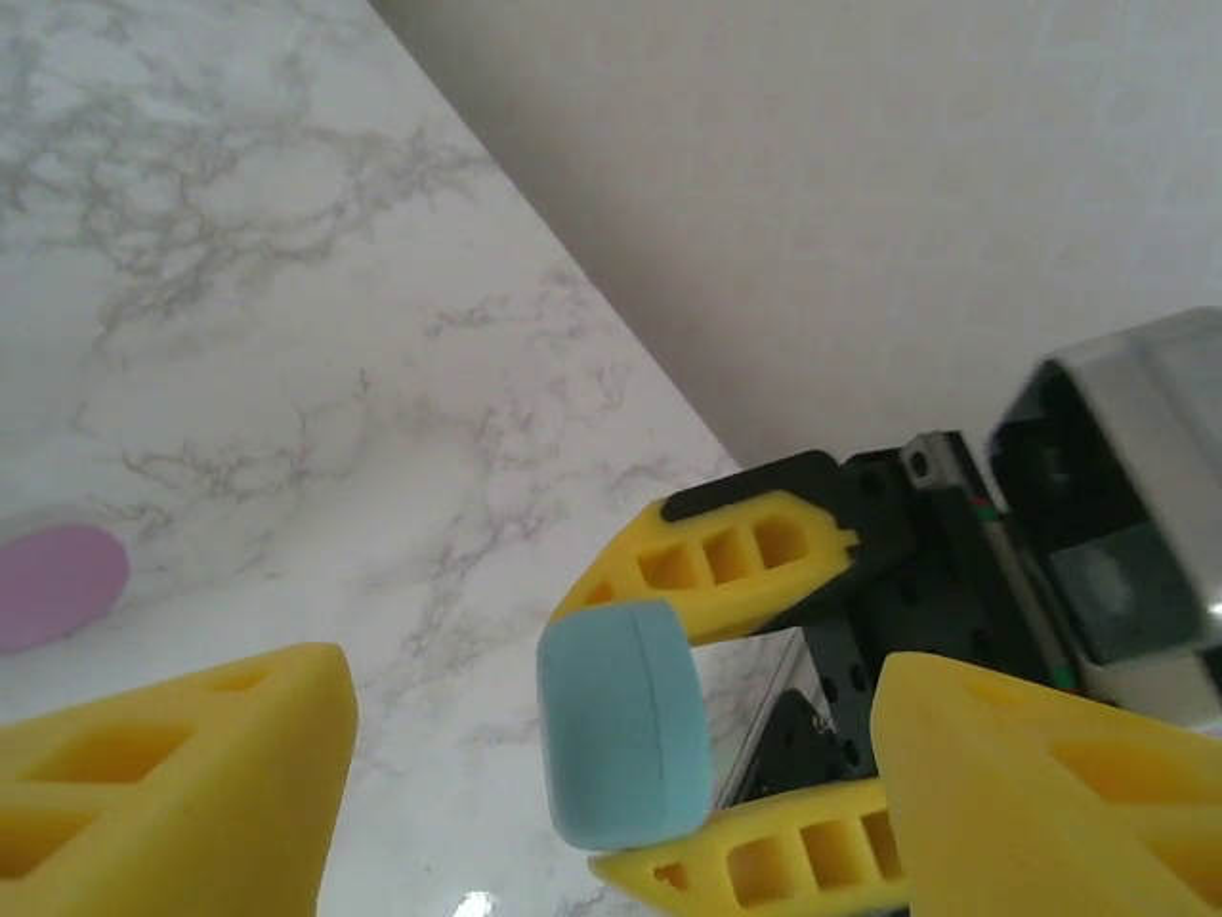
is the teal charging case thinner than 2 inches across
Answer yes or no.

Yes.

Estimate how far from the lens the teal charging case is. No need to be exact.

Roughly 5 inches.

